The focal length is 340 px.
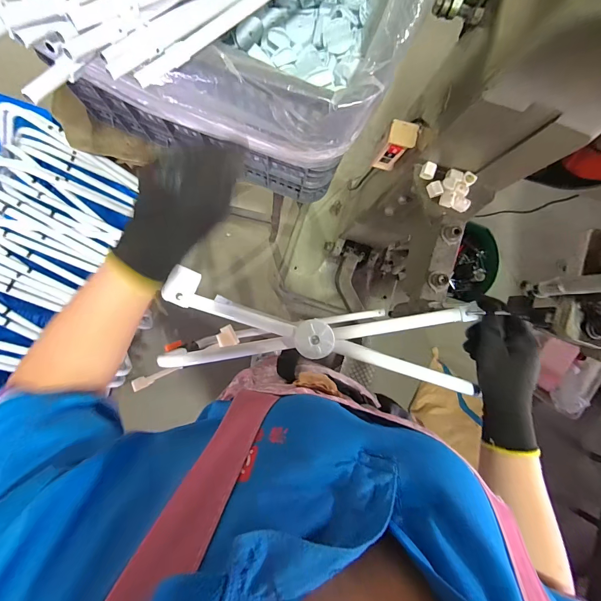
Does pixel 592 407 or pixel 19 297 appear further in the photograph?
pixel 592 407

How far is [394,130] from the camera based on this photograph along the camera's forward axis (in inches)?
24.01

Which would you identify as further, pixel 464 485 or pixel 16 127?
pixel 16 127

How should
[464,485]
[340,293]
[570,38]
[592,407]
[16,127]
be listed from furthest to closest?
[592,407]
[340,293]
[16,127]
[570,38]
[464,485]

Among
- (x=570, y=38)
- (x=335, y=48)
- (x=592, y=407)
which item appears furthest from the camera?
(x=592, y=407)

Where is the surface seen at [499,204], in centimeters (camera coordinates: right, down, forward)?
(93.7, -46.6, 164.7)

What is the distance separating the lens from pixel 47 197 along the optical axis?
73.8cm

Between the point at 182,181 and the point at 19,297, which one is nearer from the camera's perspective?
the point at 182,181

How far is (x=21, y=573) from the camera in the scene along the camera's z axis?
171 millimetres

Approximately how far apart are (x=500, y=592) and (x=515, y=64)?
0.466 m

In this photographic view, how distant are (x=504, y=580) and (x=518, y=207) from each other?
1688 millimetres

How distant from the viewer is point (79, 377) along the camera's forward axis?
0.293 m

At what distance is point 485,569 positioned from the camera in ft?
0.721

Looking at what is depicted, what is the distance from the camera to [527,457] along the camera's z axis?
391mm

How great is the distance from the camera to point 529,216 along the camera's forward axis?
5.039ft

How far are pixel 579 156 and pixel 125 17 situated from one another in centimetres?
74.9

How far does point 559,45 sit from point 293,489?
448 millimetres

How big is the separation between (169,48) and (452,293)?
0.593 meters

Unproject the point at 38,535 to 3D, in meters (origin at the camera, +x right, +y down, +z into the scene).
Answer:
(-0.144, 0.128, 0.185)

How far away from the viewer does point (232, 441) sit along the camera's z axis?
244 mm

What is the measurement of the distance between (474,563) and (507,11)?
580 mm

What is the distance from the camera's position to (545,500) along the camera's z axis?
38.5cm

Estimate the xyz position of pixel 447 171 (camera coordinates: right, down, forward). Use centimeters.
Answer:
(25.5, -22.9, 59.7)
